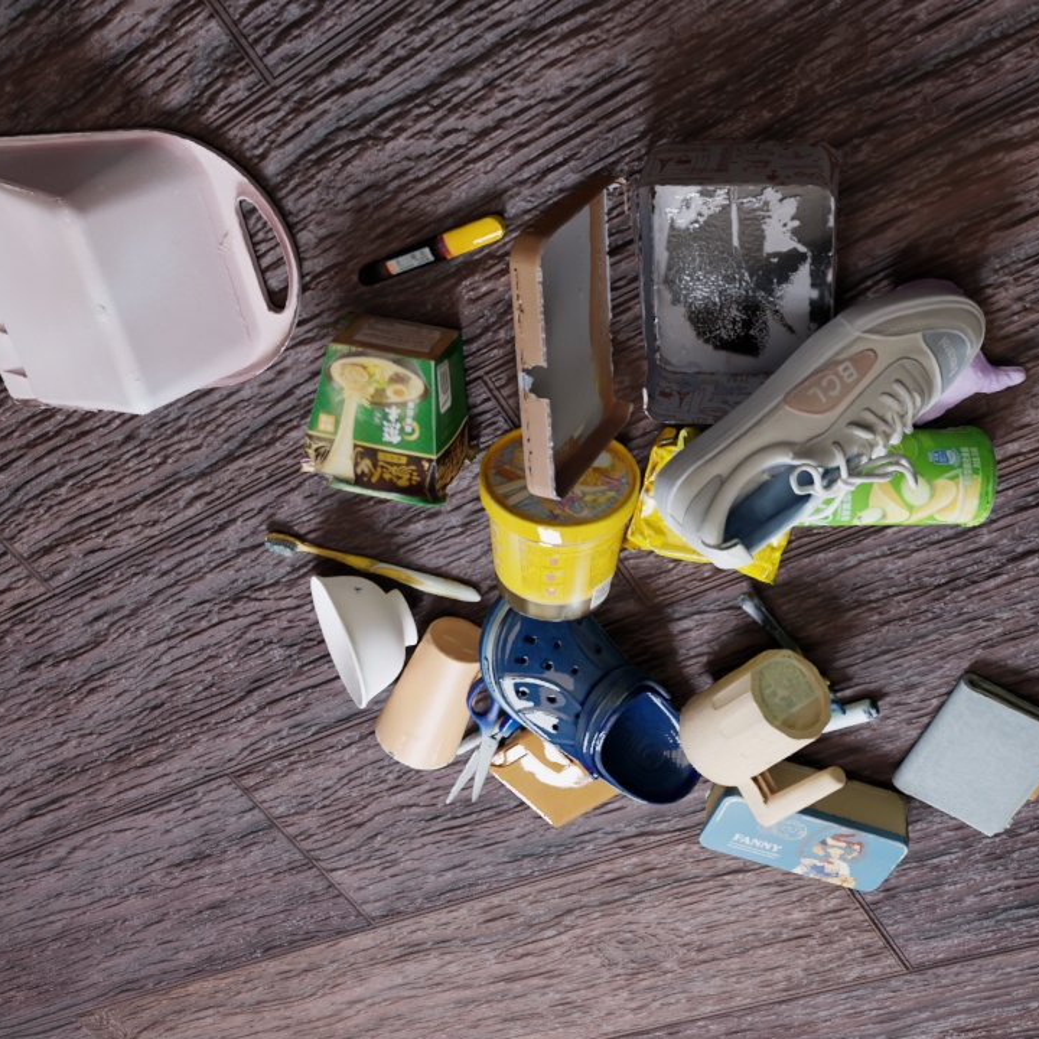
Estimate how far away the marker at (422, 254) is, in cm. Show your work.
Edge pixels: (358, 281), (504, 223)
Actual size parallel to the image plane ≈ 11.2 cm
Size in the image = sqrt((504 - 358)^2 + (281 - 223)^2) = 157 px
Focal length ≈ 1320 px
Depth = focal length * actual size / size in the image = 1320 * 11.2 / 157 = 94.2 cm
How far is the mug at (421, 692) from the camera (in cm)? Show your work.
Edge pixels: (474, 623), (403, 765)
Actual size parallel to the image plane ≈ 13.8 cm
Size in the image = sqrt((474 - 403)^2 + (765 - 623)^2) = 159 px
Depth = focal length * actual size / size in the image = 1320 * 13.8 / 159 = 114.6 cm
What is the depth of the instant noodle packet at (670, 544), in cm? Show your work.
Edge pixels: (639, 493), (788, 537)
Actual size parallel to the image plane ≈ 11.8 cm
Size in the image = sqrt((788 - 639)^2 + (537 - 493)^2) = 155 px
Depth = focal length * actual size / size in the image = 1320 * 11.8 / 155 = 100.5 cm
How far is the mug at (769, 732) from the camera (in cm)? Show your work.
Edge pixels: (695, 769), (827, 684)
Actual size parallel to the image plane ≈ 12.7 cm
Size in the image = sqrt((827 - 695)^2 + (769 - 684)^2) = 157 px
Depth = focal length * actual size / size in the image = 1320 * 12.7 / 157 = 106.8 cm
